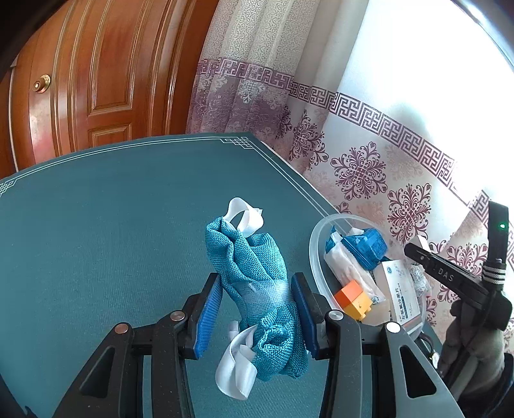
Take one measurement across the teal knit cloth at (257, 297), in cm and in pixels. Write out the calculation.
Physical size ≈ 3.0 cm
Edge pixels: (237, 306), (288, 285)
Size in the image = √((288 - 237)² + (306 - 285)²) = 55 px
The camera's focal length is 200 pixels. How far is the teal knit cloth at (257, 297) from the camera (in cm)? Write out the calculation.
Distance from the camera = focal length × physical size / size in the image = 200 × 3.0 / 55 = 10.9 cm
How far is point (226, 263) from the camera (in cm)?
10.7
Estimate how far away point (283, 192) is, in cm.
36.2
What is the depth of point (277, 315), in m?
0.091
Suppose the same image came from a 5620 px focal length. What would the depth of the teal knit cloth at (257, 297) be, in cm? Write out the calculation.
Distance from the camera = focal length × physical size / size in the image = 5620 × 3.0 / 55 = 306.5 cm
